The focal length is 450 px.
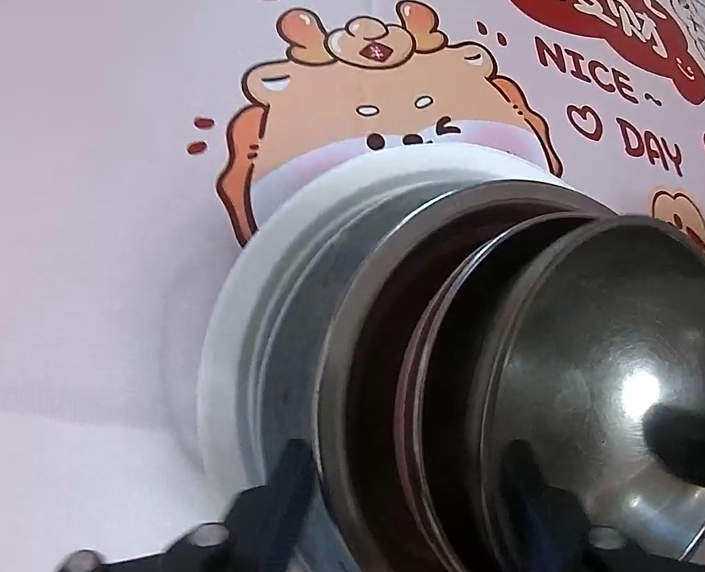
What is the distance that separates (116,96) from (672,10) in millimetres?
582

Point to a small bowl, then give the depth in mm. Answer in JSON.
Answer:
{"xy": [609, 340], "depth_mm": 103}

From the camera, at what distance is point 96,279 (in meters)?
0.167

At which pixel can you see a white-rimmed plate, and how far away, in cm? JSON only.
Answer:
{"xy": [230, 370], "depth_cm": 14.9}

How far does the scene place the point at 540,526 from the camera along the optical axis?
0.071m

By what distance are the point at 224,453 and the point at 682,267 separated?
15.8 centimetres

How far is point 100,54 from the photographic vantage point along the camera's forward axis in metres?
0.199

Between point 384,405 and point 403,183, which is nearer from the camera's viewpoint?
point 384,405

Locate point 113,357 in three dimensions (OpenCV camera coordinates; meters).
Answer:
(-0.097, 0.026, 0.160)

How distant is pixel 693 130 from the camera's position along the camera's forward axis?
0.284m

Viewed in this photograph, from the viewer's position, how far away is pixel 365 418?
4.04 inches

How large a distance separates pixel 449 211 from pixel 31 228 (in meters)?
0.181

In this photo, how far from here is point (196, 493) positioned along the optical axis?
0.497 ft

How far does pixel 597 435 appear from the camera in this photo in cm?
10.1

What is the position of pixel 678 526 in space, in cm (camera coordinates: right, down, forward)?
(9.7, 7.0, 9.4)

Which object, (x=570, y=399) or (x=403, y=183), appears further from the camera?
(x=403, y=183)

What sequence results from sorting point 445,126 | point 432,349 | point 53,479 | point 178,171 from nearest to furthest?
1. point 432,349
2. point 53,479
3. point 178,171
4. point 445,126

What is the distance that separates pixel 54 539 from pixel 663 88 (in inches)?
19.76

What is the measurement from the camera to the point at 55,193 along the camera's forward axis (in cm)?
17.4
